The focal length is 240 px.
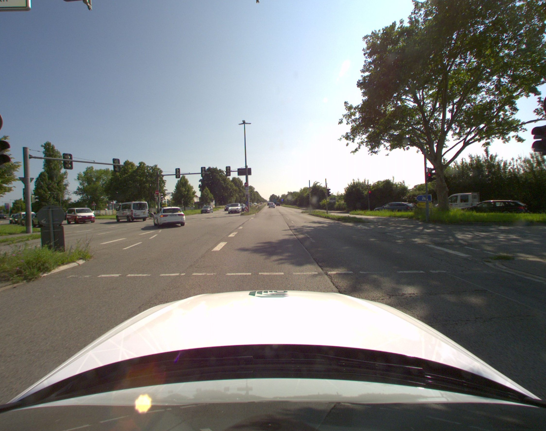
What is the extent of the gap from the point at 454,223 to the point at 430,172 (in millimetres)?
3047

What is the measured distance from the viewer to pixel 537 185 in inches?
941

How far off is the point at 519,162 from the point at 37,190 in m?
110

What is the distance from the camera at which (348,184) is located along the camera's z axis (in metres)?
43.1

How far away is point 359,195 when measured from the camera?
39812 millimetres

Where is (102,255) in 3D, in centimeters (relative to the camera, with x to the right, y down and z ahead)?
(-541, 123, 735)

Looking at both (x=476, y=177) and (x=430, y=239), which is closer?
(x=430, y=239)

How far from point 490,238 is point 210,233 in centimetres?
1123

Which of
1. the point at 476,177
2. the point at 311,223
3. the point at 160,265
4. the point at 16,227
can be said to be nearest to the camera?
the point at 160,265

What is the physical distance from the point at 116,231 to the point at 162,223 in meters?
3.51

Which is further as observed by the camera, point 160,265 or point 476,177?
point 476,177

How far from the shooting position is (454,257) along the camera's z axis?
6.21 m

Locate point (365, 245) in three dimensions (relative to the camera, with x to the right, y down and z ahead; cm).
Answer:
(304, 95, 801)

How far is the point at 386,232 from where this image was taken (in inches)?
428

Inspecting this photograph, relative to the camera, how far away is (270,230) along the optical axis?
12.3 m

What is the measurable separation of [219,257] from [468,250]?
695 centimetres

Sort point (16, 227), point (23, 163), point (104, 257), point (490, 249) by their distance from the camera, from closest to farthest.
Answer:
point (490, 249), point (104, 257), point (23, 163), point (16, 227)

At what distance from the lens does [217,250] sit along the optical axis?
7.49 metres

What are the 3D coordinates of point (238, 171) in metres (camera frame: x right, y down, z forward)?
(-4.81, -6.01, 32.36)

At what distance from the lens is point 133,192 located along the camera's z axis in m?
56.0

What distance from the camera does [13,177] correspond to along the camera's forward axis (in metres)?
17.5

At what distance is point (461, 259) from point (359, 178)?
1526 inches

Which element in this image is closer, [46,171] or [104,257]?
[104,257]
